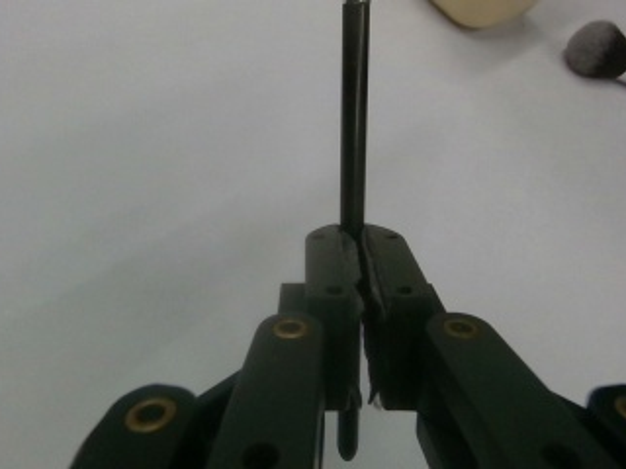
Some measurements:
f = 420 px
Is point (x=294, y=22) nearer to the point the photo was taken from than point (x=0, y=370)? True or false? False
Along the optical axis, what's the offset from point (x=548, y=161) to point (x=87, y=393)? -101 mm
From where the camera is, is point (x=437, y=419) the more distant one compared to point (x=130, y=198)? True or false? False
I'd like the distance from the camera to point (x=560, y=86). 271 mm
